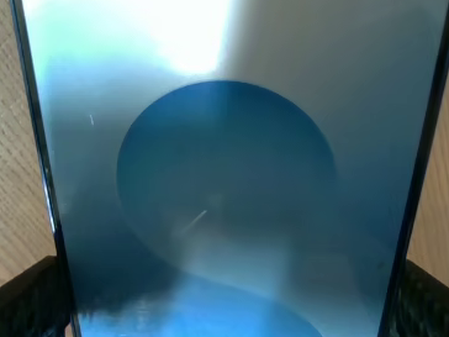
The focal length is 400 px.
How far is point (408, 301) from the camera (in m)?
0.083
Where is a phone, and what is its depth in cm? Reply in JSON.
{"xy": [236, 41], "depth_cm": 7.0}
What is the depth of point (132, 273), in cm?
8.8
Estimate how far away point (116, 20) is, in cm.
6.9
